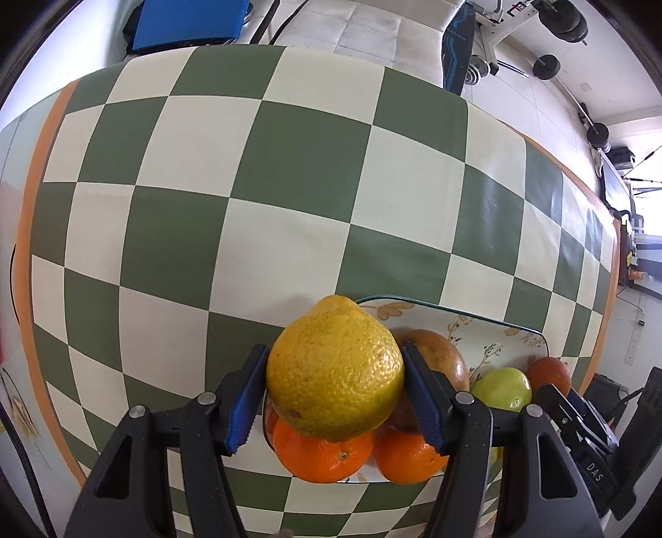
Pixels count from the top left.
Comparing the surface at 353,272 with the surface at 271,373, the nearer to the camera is the surface at 271,373.
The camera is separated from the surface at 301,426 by 80 millimetres.
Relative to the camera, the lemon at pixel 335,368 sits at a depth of 80 millimetres.
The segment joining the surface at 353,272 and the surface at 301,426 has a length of 103 millimetres.
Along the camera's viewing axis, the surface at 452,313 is 148 millimetres out.
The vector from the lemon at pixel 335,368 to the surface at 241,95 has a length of 179 millimetres.
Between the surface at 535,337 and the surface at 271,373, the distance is 221 millimetres.
